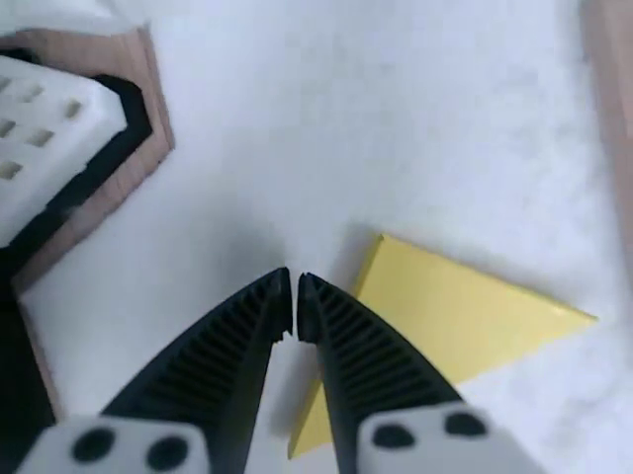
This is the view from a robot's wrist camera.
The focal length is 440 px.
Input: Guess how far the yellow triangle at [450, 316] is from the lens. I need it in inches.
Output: ~5.1 in
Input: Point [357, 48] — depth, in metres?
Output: ~0.129 m
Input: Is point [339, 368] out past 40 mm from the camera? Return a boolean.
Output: true
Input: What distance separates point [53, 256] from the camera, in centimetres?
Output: ~12.8 cm
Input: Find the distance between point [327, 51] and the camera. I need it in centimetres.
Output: ~12.9 cm
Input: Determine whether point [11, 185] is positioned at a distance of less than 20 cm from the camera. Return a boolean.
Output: true
